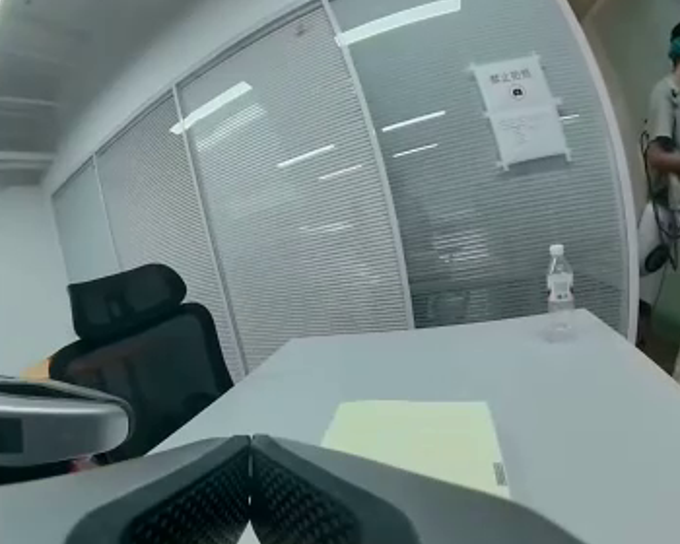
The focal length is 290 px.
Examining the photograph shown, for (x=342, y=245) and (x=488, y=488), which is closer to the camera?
(x=488, y=488)

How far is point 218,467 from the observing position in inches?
3.04

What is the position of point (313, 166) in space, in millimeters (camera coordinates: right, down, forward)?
(-116, -532, 1457)

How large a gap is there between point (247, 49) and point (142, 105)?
2.903 ft

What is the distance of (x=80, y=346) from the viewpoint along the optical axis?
47.1 centimetres

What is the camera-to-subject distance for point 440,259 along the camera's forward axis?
1.381 metres

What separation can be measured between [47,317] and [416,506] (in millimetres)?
3481

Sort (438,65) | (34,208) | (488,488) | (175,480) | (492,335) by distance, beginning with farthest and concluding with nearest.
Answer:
(34,208) > (438,65) > (492,335) > (488,488) > (175,480)

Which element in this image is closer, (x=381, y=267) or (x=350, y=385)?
(x=350, y=385)

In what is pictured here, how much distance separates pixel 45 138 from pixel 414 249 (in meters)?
3.731

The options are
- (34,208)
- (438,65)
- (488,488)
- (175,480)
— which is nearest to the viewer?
(175,480)

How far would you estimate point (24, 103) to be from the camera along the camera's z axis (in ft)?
5.522

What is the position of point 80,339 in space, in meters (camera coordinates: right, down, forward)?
(-0.565, 0.144, 0.475)

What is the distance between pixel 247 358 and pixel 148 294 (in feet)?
3.893

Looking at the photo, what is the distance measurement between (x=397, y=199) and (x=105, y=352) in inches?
50.68

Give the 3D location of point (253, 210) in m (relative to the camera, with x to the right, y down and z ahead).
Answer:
(-0.468, -0.349, 1.579)

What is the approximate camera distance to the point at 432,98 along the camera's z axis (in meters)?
1.270

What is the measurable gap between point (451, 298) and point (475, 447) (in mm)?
1117

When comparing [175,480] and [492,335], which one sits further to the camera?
[492,335]

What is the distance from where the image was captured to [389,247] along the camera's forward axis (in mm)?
1427

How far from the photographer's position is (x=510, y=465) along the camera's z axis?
0.350 m

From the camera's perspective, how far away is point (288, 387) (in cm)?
68.7

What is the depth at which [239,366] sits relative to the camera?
1.774m
